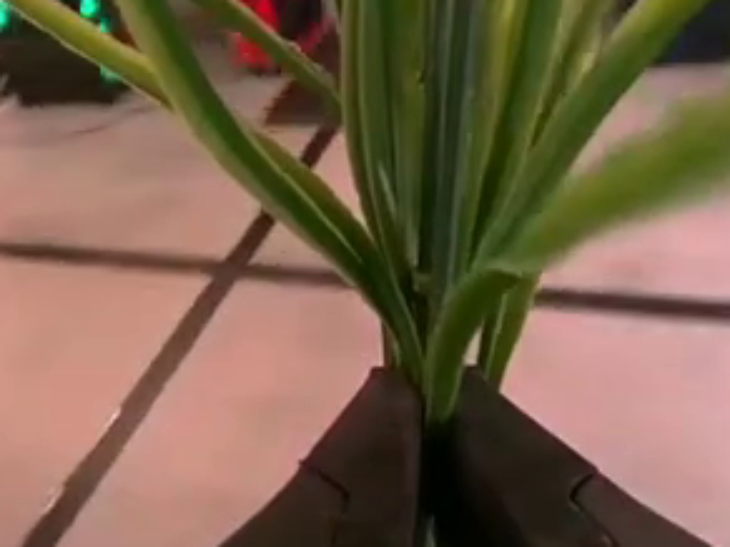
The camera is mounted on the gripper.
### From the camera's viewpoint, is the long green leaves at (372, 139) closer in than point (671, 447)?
Yep.

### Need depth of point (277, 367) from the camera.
It's about 1.75 meters away.

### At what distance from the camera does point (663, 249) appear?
1.85 meters, roughly.

